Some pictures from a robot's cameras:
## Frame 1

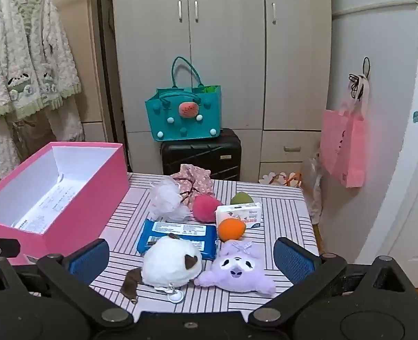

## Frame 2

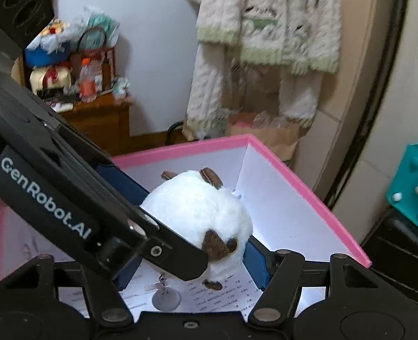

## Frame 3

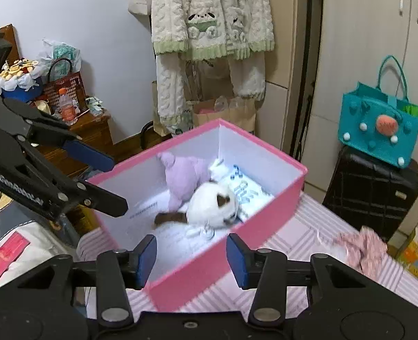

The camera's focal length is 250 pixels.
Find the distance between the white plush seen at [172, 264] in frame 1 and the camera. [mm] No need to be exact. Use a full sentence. The white plush seen at [172, 264] in frame 1 appears at a camera distance of 308 mm.
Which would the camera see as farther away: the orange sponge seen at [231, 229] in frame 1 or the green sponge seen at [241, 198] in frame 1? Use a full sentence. Comparing the green sponge seen at [241, 198] in frame 1 and the orange sponge seen at [231, 229] in frame 1, the more distant object is the green sponge.
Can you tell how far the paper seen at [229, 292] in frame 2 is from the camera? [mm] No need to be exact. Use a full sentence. The z-distance from the camera to the paper seen at [229, 292] in frame 2 is 261 mm.
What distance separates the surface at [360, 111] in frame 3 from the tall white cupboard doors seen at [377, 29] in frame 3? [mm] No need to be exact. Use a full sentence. The Euclidean distance from the surface at [360, 111] in frame 3 to the tall white cupboard doors seen at [377, 29] in frame 3 measures 345 mm.
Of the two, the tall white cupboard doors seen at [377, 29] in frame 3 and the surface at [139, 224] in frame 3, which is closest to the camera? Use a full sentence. Checking the tall white cupboard doors seen at [377, 29] in frame 3 against the surface at [139, 224] in frame 3, the one with less depth is the surface at [139, 224] in frame 3.
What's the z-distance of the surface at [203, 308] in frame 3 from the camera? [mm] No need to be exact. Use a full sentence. The camera sees the surface at [203, 308] in frame 3 at a depth of 320 mm.
